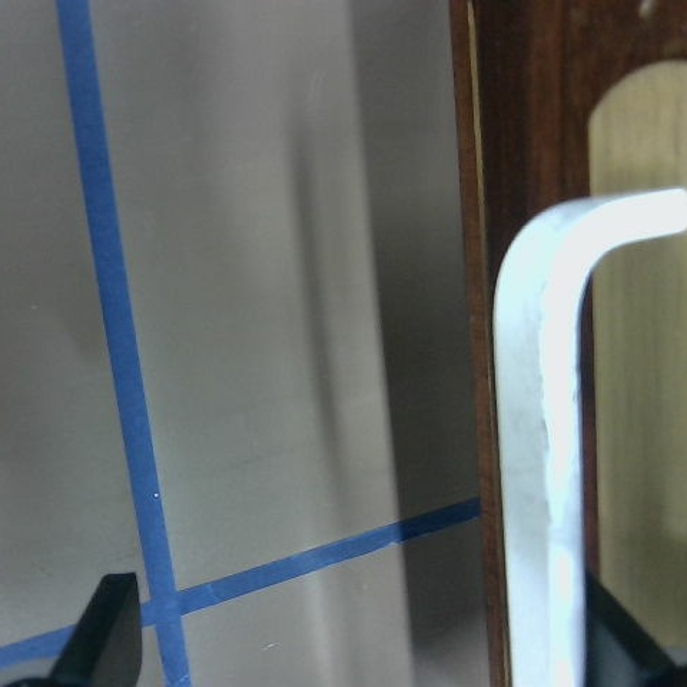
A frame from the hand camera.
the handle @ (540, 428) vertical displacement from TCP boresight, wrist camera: 4.7 centimeters up
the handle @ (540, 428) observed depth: 12.0 centimeters
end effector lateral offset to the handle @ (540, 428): 3.4 centimeters to the right
